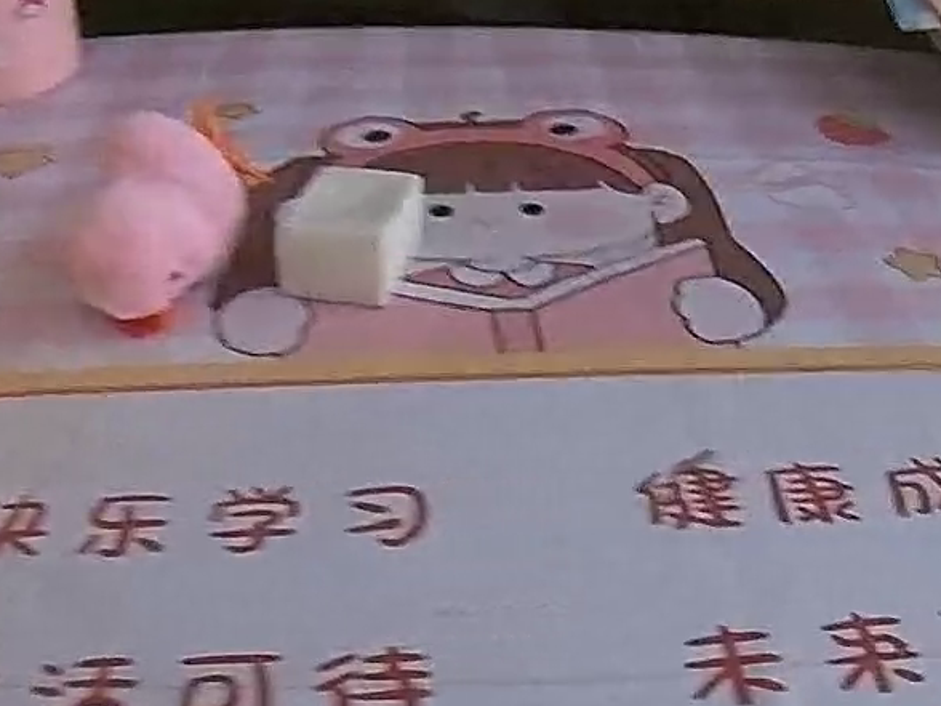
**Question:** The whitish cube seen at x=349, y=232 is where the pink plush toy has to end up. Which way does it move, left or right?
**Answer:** right

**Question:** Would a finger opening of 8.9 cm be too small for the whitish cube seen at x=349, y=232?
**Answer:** No

